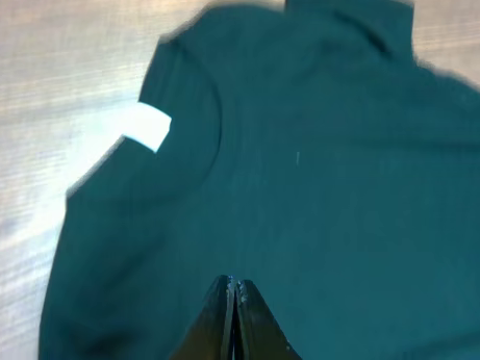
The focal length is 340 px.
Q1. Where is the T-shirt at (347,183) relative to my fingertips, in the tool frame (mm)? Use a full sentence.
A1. The hand-frame displacement from the fingertips to the T-shirt at (347,183) is 115 millimetres right, 92 millimetres down and 243 millimetres forward.

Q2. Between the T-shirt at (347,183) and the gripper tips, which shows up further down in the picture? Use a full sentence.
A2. The gripper tips are further down in the picture.

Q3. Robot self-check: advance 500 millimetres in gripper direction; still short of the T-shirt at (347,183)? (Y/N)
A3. N

